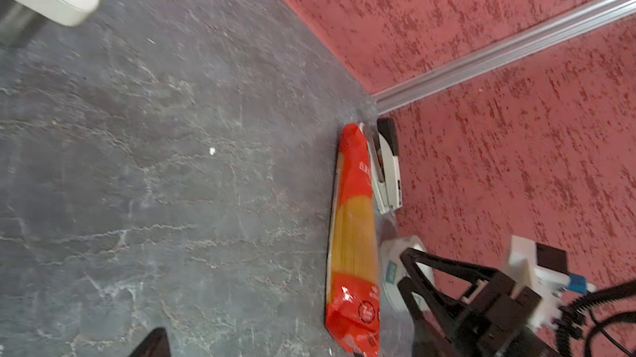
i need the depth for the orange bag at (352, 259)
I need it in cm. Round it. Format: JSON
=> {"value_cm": 41}
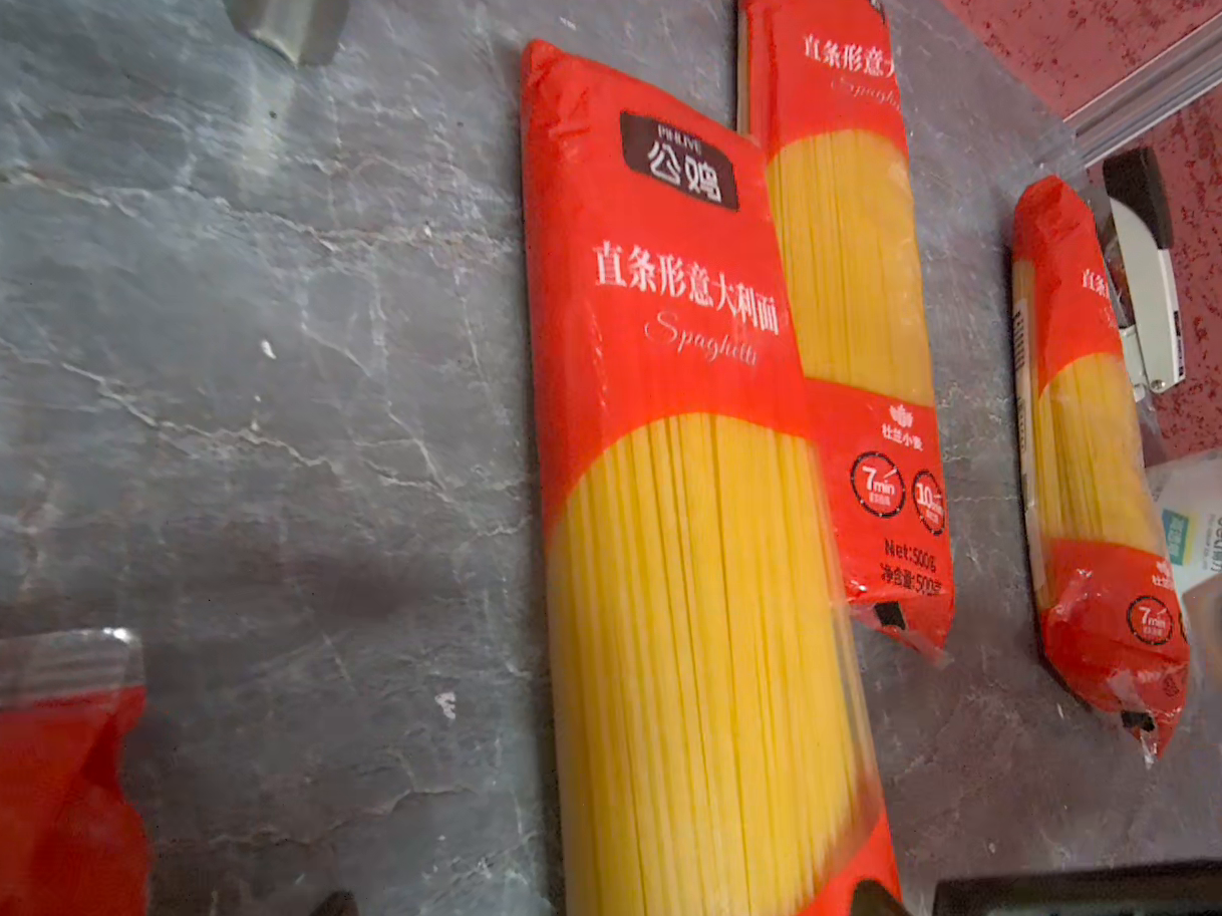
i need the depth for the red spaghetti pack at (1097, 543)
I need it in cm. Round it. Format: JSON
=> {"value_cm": 32}
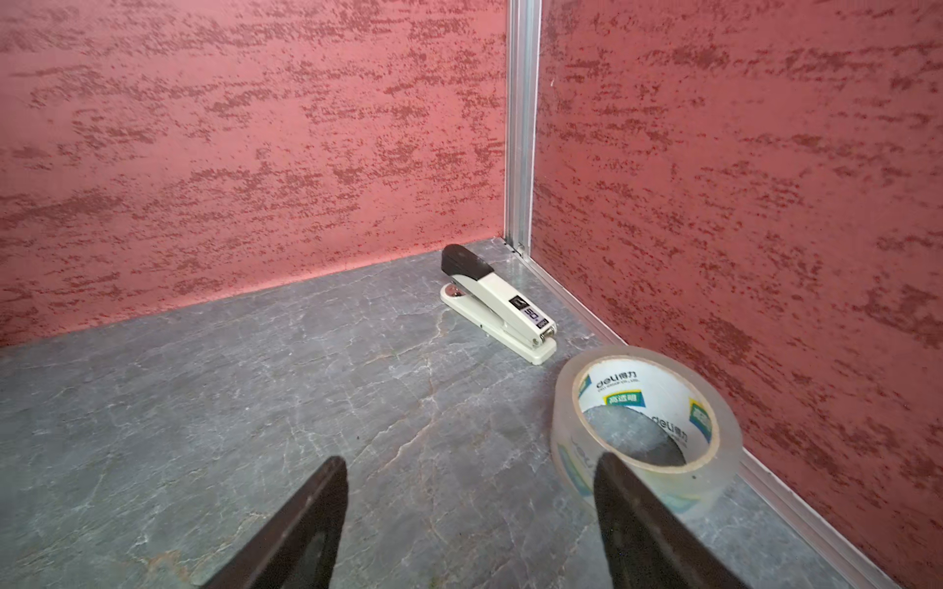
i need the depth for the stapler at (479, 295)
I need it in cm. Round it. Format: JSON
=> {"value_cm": 33}
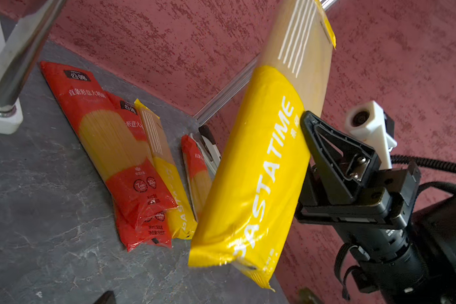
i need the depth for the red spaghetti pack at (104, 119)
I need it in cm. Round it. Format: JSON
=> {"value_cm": 36}
